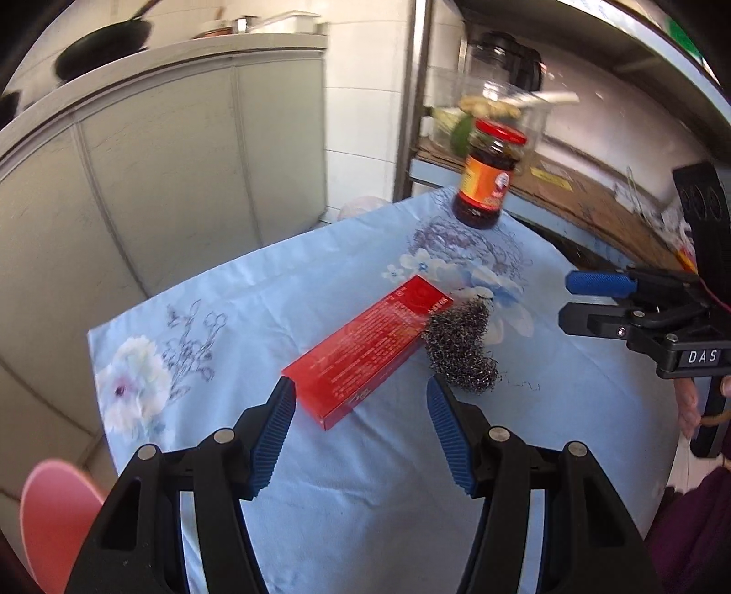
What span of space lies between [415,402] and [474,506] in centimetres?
8.3

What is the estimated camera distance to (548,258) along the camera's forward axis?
0.30 m

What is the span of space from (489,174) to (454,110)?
190 millimetres

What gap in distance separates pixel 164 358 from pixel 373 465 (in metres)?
0.18

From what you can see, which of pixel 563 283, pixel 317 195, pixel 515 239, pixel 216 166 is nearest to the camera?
pixel 563 283

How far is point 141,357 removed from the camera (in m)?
0.18

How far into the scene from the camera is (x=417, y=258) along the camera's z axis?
281 mm

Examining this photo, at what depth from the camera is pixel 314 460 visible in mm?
153

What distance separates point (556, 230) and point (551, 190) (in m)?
0.08

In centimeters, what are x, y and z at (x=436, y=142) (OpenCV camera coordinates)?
(12.9, -30.0, 43.0)

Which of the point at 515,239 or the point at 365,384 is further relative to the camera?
the point at 515,239

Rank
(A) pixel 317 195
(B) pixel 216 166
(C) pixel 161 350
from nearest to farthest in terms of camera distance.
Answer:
(C) pixel 161 350, (B) pixel 216 166, (A) pixel 317 195

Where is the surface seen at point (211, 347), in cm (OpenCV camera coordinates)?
(-11.9, 2.8, 19.6)

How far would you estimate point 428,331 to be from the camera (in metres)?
0.17

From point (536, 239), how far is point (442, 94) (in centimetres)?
27.0

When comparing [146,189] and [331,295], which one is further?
[146,189]

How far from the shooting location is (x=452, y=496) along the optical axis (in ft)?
0.46

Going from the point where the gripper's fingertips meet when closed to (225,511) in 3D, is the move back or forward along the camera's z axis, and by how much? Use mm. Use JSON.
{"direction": "back", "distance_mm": 85}

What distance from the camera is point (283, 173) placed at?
80.0 cm

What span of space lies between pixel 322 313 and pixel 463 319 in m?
0.11

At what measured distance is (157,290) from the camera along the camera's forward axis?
55.9 centimetres

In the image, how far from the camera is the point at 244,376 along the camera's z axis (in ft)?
0.61

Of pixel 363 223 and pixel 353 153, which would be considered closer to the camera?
pixel 363 223

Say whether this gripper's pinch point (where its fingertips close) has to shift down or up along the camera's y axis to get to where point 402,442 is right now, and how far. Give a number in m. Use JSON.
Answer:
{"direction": "down", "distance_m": 0.049}

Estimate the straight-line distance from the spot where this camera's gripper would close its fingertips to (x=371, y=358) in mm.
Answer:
46

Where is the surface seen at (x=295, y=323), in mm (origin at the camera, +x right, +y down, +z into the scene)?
(-54, 10, 219)

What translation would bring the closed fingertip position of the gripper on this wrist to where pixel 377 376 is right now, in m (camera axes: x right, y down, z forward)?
(0.009, 0.007, 0.046)
